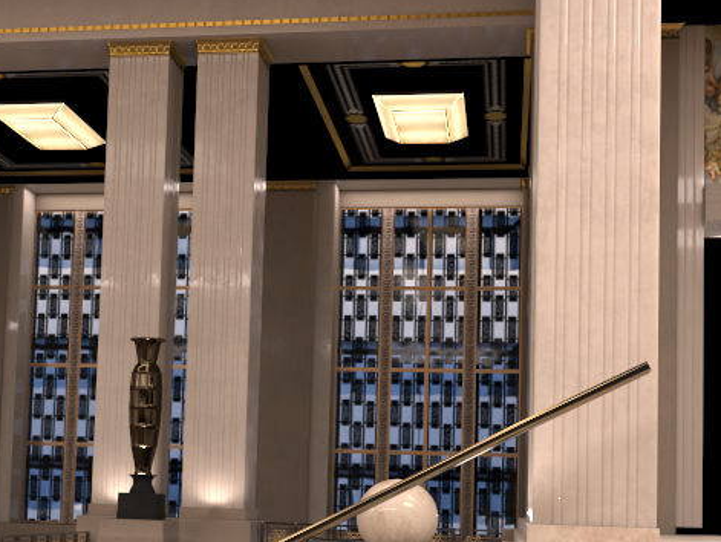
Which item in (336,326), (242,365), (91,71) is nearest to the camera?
(242,365)

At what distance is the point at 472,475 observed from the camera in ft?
70.7

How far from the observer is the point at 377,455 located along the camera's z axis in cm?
2175

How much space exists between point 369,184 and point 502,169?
2.18 m

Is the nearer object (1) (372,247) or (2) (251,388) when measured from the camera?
(2) (251,388)

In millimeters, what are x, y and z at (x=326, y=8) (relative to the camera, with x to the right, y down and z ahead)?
(-389, -2873, 15187)

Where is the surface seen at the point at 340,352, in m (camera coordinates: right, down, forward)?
(-0.33, 1.35, 22.11)

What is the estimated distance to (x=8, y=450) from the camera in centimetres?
2184

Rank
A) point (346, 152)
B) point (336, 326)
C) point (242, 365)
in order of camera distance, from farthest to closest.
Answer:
1. point (336, 326)
2. point (346, 152)
3. point (242, 365)

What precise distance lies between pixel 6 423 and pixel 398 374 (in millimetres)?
6539

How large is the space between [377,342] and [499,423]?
7.76 ft

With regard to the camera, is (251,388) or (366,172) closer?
(251,388)

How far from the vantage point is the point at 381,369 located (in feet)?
72.1

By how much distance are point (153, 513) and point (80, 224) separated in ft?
35.2

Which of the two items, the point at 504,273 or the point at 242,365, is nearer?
the point at 242,365

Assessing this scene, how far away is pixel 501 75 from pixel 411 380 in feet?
21.0

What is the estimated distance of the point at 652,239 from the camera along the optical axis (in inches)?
318

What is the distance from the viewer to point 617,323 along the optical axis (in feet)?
26.3

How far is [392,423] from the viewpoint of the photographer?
21824 mm

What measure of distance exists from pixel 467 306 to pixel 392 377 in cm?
165

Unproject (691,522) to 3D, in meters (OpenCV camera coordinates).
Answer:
(3.39, 2.60, 14.03)

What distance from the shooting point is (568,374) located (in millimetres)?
7988

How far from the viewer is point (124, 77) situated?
610 inches
